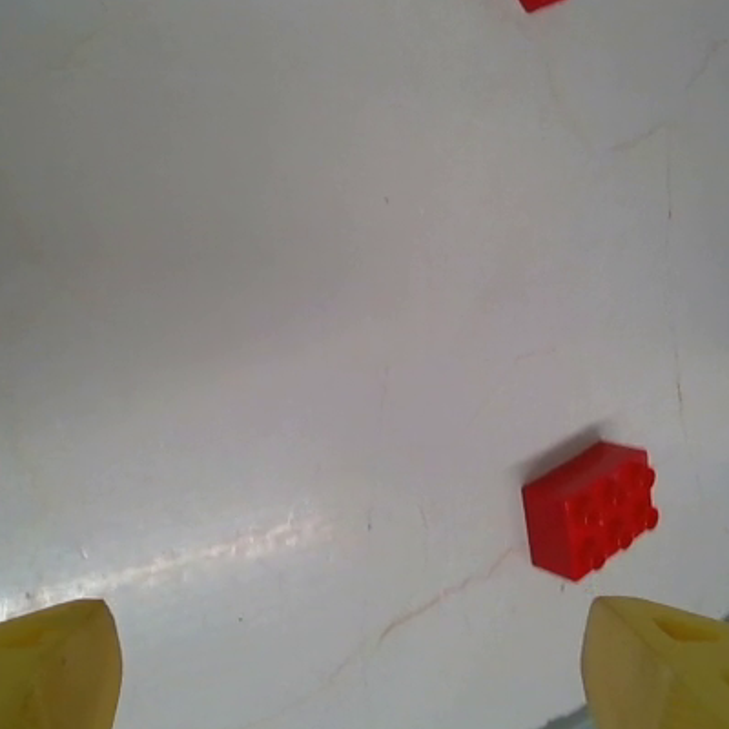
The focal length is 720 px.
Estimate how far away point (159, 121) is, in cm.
16.5
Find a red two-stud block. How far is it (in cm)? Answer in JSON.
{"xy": [585, 511], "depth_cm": 24.1}
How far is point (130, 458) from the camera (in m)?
0.17
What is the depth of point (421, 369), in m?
0.22
